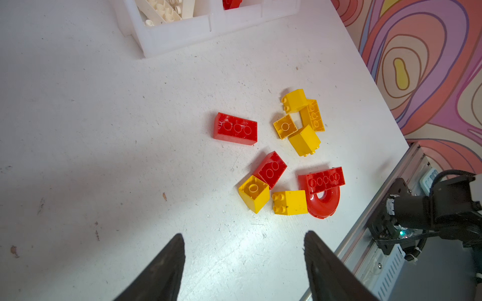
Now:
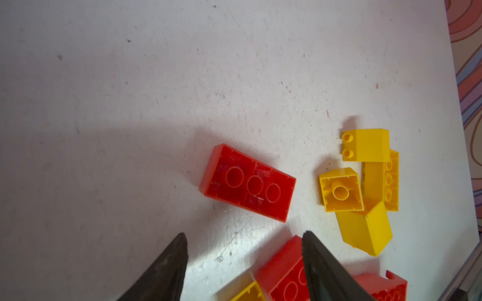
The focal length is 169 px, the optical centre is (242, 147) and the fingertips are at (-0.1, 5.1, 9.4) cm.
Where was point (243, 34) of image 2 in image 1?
[212, 64]
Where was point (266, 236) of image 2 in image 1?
[253, 157]
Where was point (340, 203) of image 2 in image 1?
[287, 132]
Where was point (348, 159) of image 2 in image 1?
[288, 112]
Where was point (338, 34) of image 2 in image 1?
[263, 48]
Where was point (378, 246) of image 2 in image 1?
[313, 147]
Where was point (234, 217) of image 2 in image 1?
[233, 150]
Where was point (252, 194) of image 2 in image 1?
[238, 132]
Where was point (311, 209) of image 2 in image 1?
[274, 141]
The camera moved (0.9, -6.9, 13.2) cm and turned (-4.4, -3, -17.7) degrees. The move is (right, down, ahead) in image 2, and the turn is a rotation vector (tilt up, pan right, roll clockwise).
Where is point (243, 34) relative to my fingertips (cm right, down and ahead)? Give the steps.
Match in image 1: (212, 64)
Lens distortion: small, but non-square pixels can throw off triangulation
Depth by eye ≈ 14.3 cm
Right of the camera ≈ 0.1 cm
Down from the camera ≈ -9.0 cm
Offset = (right, down, depth) - fingertips = (0.1, -9.0, 14.3) - (-0.1, 5.1, 9.4) = (0.2, -14.1, 4.9) cm
Is that point where the fingertips would close? no
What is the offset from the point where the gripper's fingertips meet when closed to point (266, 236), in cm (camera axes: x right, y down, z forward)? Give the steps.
Match in image 1: (253, 157)
Lens distortion: small
Without the rotation = (253, 157) rotated by (4.4, 3, 17.7) degrees = (260, 148)
Parallax in y = 148 - 236 = -88 px
Pixels from centre = 148 - 147 = 1 px
Depth = (focal length * move down - pixels from centre * move ahead) / parallax = (169 * (-6.9) - 1 * 13.2) / (-88) = (-1166.1 - 13.2) / (-88) = -1179.3 / (-88) = 13.4 cm
Right of the camera ≈ 1.9 cm
Down from the camera ≈ 6.6 cm
Offset = (right, down, depth) - fingertips = (1.9, 6.6, 13.4) - (-0.1, 5.1, 9.4) = (2.0, 1.5, 4.0) cm
Is that point where the fingertips would close? no
